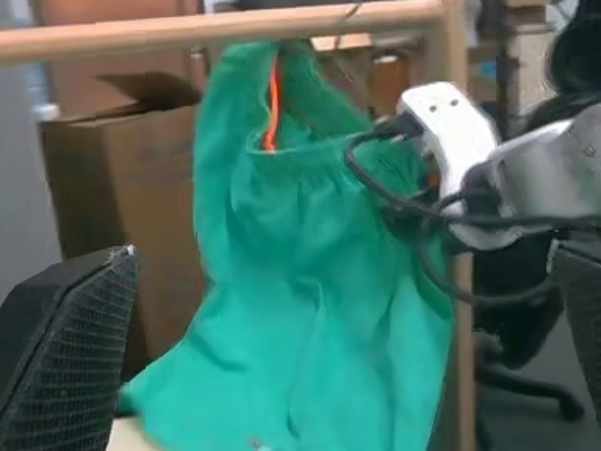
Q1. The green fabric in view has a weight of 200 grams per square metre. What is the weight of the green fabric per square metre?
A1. The green fabric weighs 200 grams per square metre.

Q2. Depth estimate for pixel column 437, row 5, please. Give it in metres.
A2. 0.564 m

Q3. I want to know how far the wooden rail at column 108, row 38 is from the camera. Give it in metres.
A3. 0.488 m

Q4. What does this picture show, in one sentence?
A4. It shows a green garment hanging at a wooden frame while a white and grey robot arm reaches toward it from the right.

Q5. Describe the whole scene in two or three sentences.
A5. A green garment with an elastic waistband and an orange strip of cord or trim hangs at a wooden frame. On the right, a white and grey robot arm with dark cables reaches toward the cloth, and dark gripper fingers show at the left and right edges. Behind the frame are a cardboard box and what looks like the wheeled base of an office chair.

Q6. So how far away from us is pixel column 255, row 227 in this picture (metres)?
A6. 0.502 m

